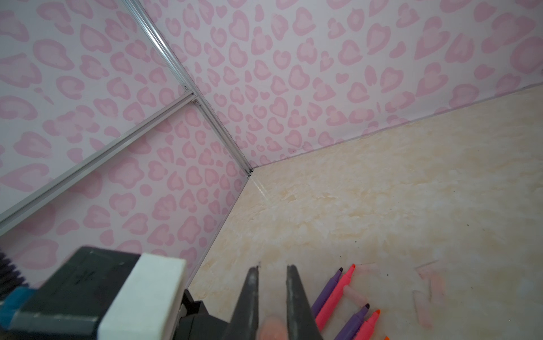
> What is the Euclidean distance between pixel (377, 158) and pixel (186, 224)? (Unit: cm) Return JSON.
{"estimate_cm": 64.9}
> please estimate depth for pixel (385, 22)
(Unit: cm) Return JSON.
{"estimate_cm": 47.3}
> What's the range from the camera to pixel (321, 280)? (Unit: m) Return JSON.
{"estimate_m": 0.367}
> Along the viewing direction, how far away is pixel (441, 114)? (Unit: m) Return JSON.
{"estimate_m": 0.510}
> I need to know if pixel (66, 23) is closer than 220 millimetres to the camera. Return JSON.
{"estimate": false}
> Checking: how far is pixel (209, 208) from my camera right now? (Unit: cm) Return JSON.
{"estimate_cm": 76.4}
